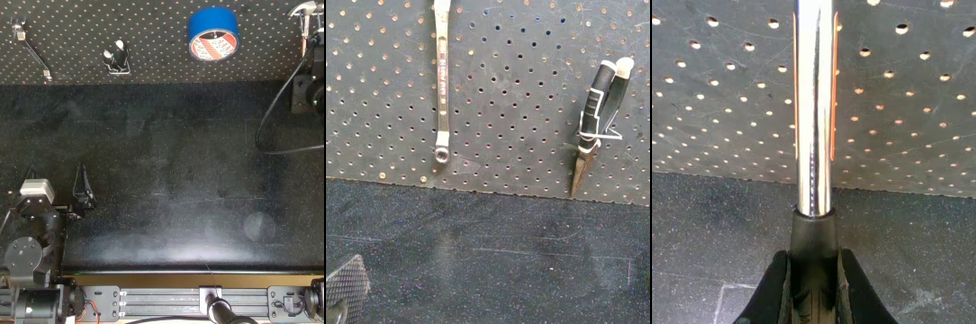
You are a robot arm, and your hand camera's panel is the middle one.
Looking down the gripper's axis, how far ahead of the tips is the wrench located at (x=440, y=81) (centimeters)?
24.7 centimeters
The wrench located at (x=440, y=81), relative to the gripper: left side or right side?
left
